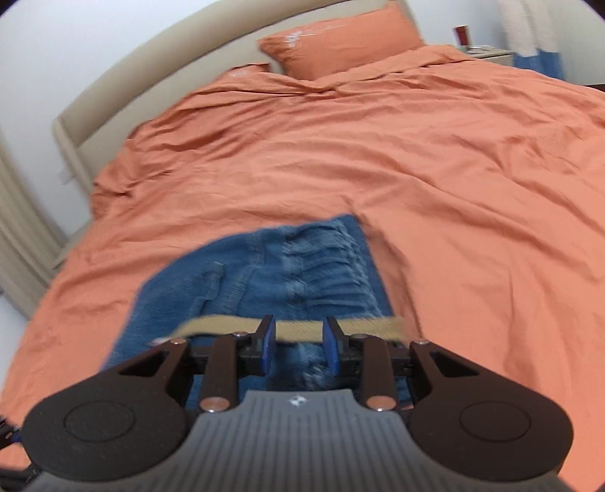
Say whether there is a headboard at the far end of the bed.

Yes, there is.

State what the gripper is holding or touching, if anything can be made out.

Nothing visible between its fingers.

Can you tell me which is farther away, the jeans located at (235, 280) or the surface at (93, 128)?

The surface at (93, 128).

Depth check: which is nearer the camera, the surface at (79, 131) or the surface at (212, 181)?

The surface at (212, 181).

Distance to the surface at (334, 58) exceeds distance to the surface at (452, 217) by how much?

Around 64.6 cm.

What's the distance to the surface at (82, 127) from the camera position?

Around 104.4 cm.

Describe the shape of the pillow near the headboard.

The pillow is roughly rectangular.

